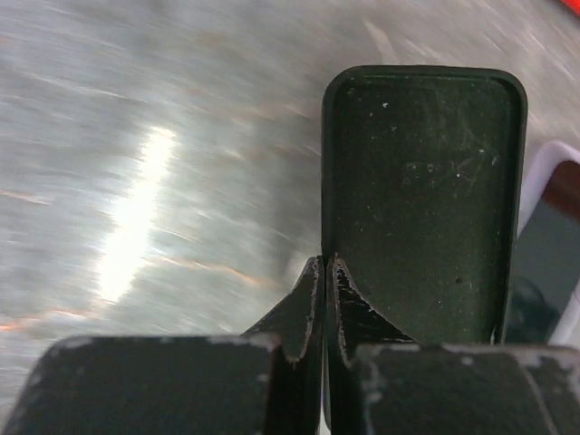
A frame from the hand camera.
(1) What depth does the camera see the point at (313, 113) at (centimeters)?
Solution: 21.0 centimeters
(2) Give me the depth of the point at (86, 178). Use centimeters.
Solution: 20.1 centimeters
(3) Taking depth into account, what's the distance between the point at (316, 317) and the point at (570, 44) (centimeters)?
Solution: 25.0 centimeters
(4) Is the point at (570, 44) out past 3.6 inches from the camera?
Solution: Yes
